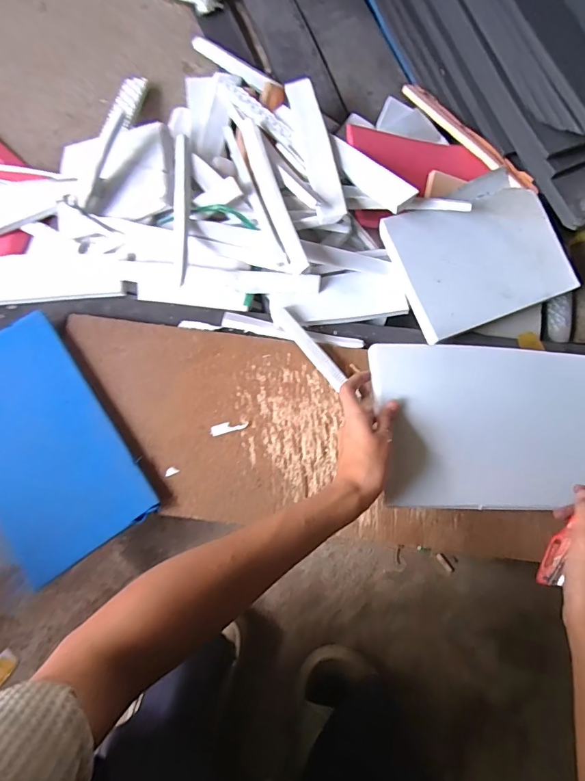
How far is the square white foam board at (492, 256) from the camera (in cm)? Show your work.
Edge pixels: (402, 285), (553, 227)
Actual span ≈ 20.8 cm
Apparent span = √((553 − 402)² + (285 − 227)²) = 162 px
Focal length ≈ 430 px
Distance from the camera = focal length × actual span ÷ apparent span = 430 × 20.8 ÷ 162 = 55.2 cm
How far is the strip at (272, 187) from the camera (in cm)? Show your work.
Edge pixels: (243, 119), (300, 273)
Actual span ≈ 21.4 cm
Apparent span = √((300 − 243)² + (273 − 119)²) = 164 px
Distance from the camera = focal length × actual span ÷ apparent span = 430 × 21.4 ÷ 164 = 56.1 cm
